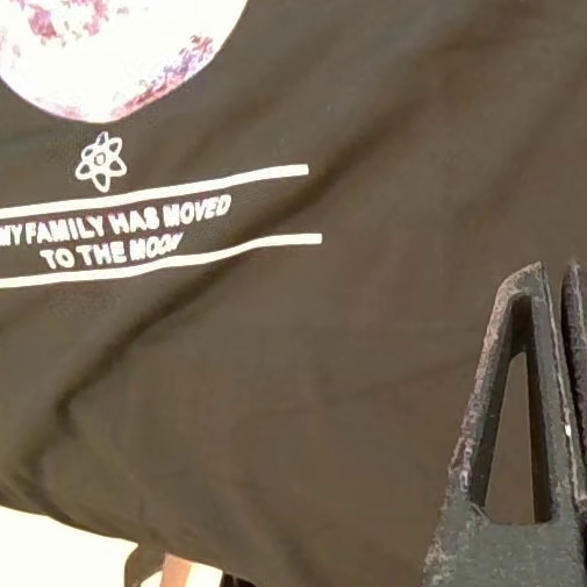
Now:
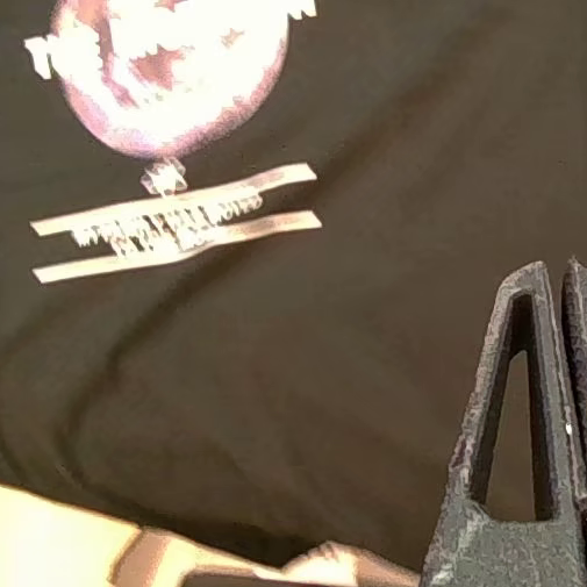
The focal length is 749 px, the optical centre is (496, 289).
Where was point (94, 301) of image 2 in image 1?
[30, 321]
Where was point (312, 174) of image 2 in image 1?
[304, 168]
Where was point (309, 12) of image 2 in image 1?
out of view
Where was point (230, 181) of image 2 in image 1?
[191, 173]
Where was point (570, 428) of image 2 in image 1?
on the gripper
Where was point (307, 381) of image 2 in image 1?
[309, 476]
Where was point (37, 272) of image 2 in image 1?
out of view
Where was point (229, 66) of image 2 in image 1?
out of view
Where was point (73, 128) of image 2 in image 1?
out of view
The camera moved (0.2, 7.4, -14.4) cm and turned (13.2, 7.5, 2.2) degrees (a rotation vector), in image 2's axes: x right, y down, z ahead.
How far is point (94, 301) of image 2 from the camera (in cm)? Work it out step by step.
In image 1: (30, 321)
Lens distortion: small
Corrected for the turn = (30, 321) rotated by (-13.2, -7.5, -2.2) degrees = (-139, 535)
Parallax in y = 535 - 301 = 234 px
Pixels from centre = 535 - 289 = 246 px
Depth = (focal length × move down - pixels from centre × move ahead) / parallax = (749 × 7.4 - 246 × (-14.4)) / 234 = (5542.6 - (-3542.4)) / 234 = 9085 / 234 = 38.8 cm
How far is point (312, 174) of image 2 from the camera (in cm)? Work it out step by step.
In image 1: (304, 168)
Lens distortion: small
Corrected for the turn = (304, 168) rotated by (-13.2, -7.5, -2.2) degrees = (196, 350)
Parallax in y = 350 - 174 = 176 px
Pixels from centre = 350 - 289 = 61 px
Depth = (focal length × move down - pixels from centre × move ahead) / parallax = (749 × 7.4 - 61 × (-14.4)) / 176 = (5542.6 - (-878.4)) / 176 = 6421 / 176 = 36.5 cm
